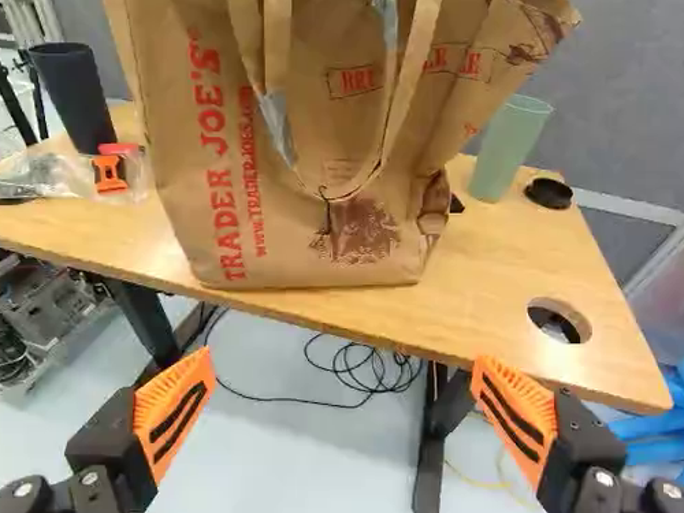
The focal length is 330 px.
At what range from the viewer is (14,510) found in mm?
86

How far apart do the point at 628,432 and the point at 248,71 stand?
139.7 centimetres

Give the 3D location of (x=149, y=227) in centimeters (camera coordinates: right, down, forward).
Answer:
(-27.9, -4.0, 48.0)

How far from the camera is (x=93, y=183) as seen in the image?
0.54 m

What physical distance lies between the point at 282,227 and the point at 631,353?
0.45 metres

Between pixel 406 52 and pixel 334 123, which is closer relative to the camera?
pixel 406 52

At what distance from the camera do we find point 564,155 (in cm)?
80.4

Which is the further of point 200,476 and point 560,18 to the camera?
point 200,476

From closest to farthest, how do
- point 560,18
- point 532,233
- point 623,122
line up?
point 560,18 < point 532,233 < point 623,122

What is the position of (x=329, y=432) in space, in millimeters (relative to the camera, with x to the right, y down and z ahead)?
(-40, 521, 917)

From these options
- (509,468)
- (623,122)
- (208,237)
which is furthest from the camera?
(509,468)

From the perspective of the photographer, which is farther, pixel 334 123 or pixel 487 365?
pixel 334 123

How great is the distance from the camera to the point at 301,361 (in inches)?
43.15

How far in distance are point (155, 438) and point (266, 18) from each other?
0.29 meters

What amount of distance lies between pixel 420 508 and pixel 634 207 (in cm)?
94.2

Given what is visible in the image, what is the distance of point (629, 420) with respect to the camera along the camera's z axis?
99.8 cm

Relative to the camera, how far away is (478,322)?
403 mm

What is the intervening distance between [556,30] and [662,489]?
1.078 feet

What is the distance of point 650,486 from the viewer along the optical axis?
3.80 inches

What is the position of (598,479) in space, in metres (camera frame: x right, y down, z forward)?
(0.083, 0.072, 0.097)

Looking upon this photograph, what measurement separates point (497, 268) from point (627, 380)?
0.21m

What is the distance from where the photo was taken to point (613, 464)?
101 mm

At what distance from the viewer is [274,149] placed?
35.5cm
